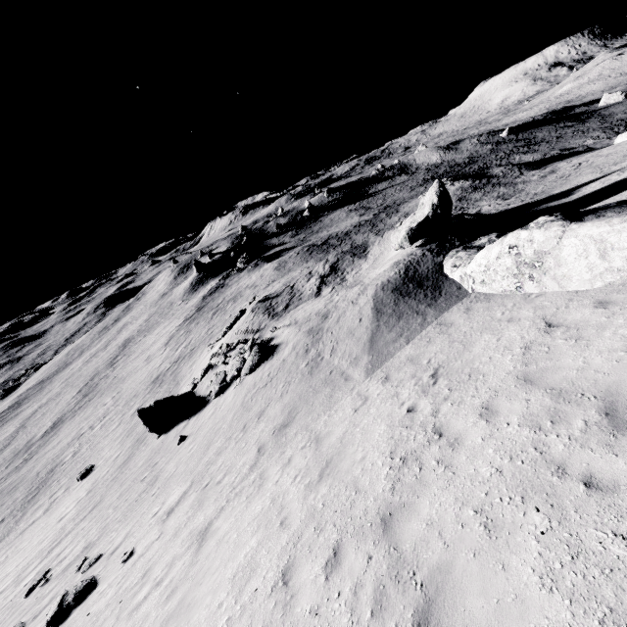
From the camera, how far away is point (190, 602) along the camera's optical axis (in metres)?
6.90

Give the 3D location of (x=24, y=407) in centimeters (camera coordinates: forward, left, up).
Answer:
(6644, 6114, -1983)

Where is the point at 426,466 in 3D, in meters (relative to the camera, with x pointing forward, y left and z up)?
(6.21, -2.24, -3.04)

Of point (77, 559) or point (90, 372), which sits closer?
point (77, 559)

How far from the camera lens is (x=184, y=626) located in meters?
6.37

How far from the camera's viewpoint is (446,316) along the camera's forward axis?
1214 centimetres

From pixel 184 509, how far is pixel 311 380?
6.45 metres

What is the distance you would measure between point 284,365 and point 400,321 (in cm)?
636

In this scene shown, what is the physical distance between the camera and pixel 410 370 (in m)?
10.1

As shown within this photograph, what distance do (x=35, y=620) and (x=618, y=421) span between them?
18133 mm

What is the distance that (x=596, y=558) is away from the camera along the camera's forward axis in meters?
3.47

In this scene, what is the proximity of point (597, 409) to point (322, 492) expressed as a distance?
5.65 m

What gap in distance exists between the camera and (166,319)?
208 feet

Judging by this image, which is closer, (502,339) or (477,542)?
(477,542)

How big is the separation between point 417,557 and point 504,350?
5568mm

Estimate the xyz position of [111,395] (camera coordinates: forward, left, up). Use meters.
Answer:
(42.03, 27.12, -10.97)

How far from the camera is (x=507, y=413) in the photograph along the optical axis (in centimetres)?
614

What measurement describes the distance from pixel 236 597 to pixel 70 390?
6655 centimetres

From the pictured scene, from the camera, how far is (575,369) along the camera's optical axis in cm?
612

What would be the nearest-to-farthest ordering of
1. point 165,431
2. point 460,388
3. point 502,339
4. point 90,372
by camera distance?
point 460,388 < point 502,339 < point 165,431 < point 90,372

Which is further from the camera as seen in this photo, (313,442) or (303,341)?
(303,341)

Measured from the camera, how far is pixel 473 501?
4.96 meters

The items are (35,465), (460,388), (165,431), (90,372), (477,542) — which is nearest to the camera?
(477,542)
